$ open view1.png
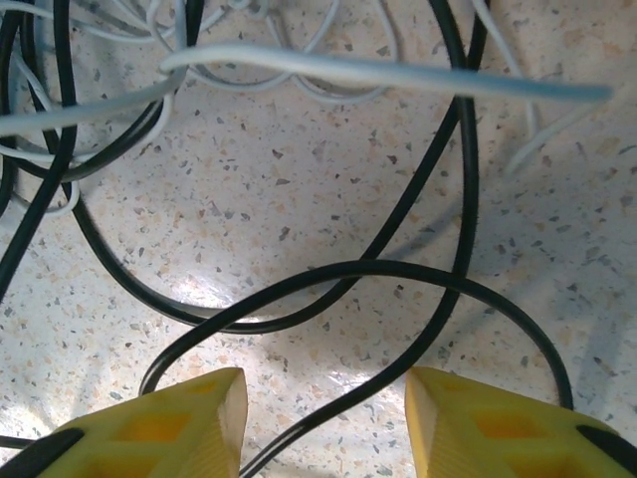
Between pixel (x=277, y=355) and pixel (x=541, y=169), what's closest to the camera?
pixel (x=541, y=169)
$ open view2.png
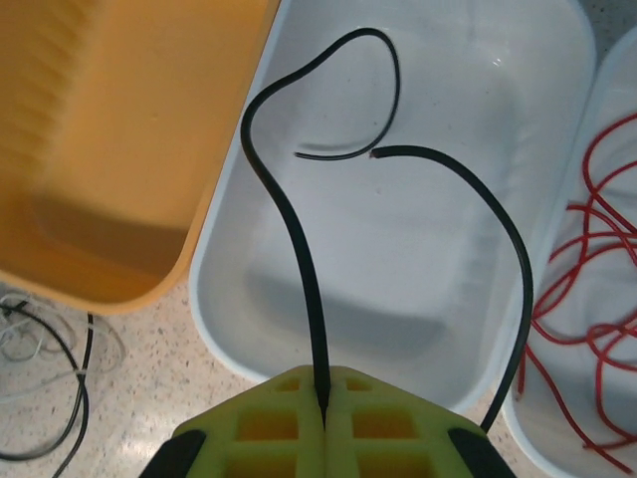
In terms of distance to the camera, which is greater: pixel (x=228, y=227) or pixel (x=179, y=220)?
pixel (x=179, y=220)
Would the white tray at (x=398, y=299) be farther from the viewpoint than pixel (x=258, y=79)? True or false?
true
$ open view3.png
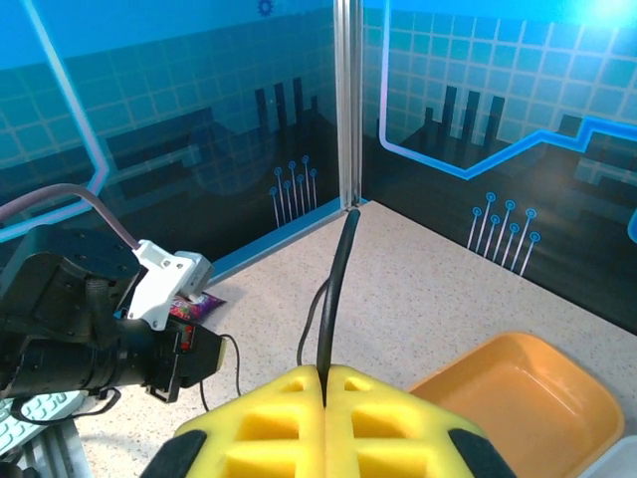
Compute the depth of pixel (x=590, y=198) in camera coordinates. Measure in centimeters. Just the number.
56.5
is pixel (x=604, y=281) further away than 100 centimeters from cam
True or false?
false
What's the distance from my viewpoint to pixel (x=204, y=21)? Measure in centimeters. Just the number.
58.5
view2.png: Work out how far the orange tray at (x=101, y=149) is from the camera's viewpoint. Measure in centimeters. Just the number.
27.5
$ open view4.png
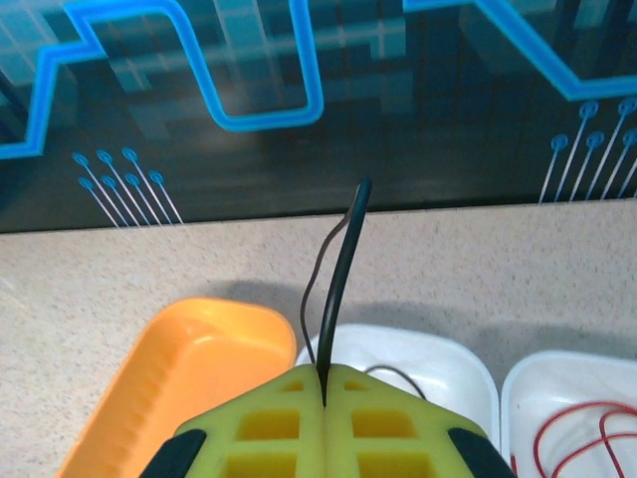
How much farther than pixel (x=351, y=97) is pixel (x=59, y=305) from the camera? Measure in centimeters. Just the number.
9.6
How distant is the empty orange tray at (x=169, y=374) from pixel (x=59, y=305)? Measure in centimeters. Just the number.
22.2
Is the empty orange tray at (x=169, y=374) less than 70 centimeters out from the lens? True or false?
true
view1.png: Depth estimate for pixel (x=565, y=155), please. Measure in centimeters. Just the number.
9.3
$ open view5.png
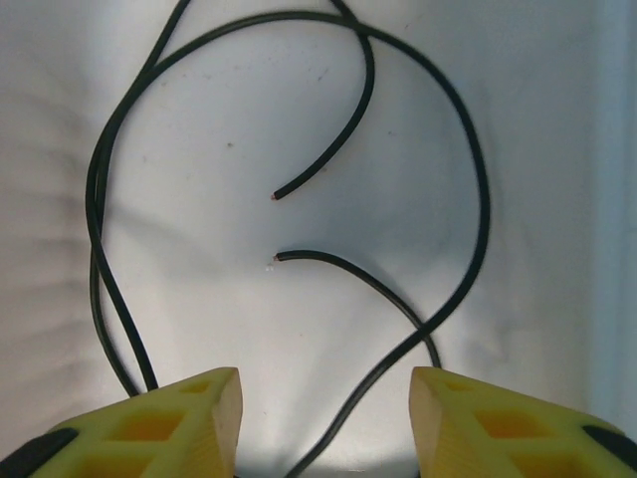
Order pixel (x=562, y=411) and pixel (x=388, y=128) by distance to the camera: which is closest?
pixel (x=562, y=411)
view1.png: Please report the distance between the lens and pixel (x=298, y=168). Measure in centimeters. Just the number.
10.6
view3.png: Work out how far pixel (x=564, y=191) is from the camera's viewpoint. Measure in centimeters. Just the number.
59.1
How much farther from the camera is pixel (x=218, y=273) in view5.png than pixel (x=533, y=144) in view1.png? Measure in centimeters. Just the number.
5.3
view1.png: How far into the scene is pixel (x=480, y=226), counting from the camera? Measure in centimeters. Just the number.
9.9
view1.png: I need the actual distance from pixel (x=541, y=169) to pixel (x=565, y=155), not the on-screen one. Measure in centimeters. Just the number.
0.6
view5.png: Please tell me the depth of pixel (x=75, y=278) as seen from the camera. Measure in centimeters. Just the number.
14.2
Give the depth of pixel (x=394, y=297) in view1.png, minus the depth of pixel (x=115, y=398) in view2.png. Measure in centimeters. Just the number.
-16.3
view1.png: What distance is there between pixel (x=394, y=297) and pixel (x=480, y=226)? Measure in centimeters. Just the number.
2.9
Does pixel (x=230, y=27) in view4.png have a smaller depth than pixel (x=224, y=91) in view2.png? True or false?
false
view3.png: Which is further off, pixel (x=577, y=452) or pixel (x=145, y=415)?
pixel (x=145, y=415)
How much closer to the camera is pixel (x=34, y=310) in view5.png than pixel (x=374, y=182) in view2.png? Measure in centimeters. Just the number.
13.3
